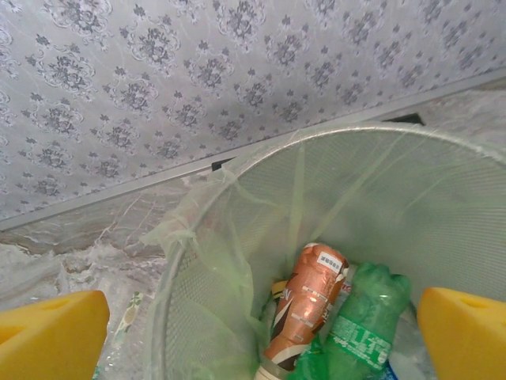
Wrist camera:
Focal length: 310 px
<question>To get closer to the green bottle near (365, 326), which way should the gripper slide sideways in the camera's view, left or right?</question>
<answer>right</answer>
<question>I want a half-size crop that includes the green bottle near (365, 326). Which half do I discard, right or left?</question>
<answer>left</answer>
